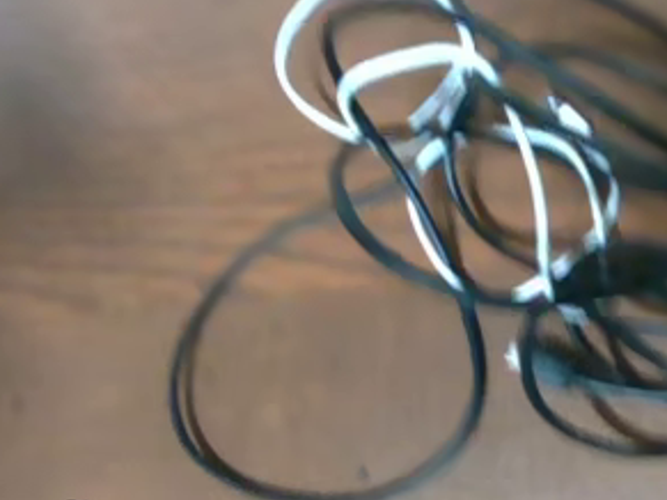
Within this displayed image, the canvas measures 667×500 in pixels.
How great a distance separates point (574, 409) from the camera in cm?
26.8

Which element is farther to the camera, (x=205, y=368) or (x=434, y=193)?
(x=205, y=368)

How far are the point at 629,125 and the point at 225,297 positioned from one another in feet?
0.655

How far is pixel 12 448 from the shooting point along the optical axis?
0.408 meters

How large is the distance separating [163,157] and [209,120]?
0.032 m

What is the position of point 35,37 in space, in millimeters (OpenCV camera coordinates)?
(-176, -128, 496)

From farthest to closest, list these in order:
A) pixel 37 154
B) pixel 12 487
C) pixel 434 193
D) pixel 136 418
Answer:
pixel 37 154, pixel 12 487, pixel 136 418, pixel 434 193

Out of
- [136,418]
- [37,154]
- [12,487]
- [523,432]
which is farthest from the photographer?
[37,154]

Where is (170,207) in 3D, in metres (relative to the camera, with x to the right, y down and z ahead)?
(-0.080, -0.021, 0.400)

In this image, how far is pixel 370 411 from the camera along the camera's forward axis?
0.311 m

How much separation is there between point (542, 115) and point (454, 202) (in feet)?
0.172

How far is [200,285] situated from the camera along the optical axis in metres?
0.376

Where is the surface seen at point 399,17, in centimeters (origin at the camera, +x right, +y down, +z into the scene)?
(3.3, -11.1, 36.2)

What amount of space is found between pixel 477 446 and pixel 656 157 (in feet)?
0.440

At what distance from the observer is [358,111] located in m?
0.357

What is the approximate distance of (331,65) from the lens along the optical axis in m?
0.374

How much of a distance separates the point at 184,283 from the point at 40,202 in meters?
0.121

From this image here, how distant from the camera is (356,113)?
35.7cm

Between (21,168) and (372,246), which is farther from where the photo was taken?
(21,168)

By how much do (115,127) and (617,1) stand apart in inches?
10.78

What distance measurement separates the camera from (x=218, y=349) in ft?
1.181

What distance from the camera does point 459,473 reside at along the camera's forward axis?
0.934ft

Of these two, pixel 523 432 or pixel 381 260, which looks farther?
pixel 381 260
